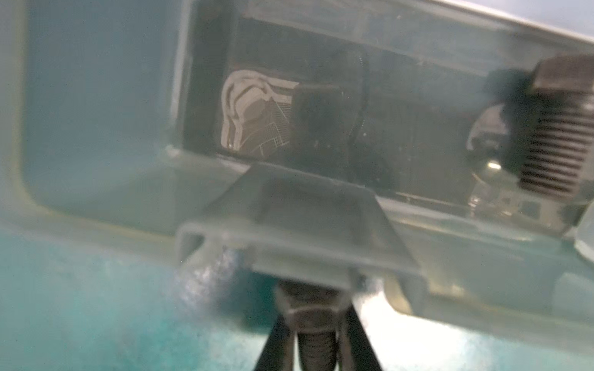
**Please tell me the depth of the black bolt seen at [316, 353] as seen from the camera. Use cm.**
Looks like 7.4 cm.

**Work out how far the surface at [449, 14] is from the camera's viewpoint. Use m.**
It's about 0.068 m away.

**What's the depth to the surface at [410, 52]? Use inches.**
The depth is 2.8 in.

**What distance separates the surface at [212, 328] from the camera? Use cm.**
The camera is 10.4 cm from the surface at [212, 328].

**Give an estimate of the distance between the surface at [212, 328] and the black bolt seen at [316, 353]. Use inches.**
Straight line: 1.9 in.

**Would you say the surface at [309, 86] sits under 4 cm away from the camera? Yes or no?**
No

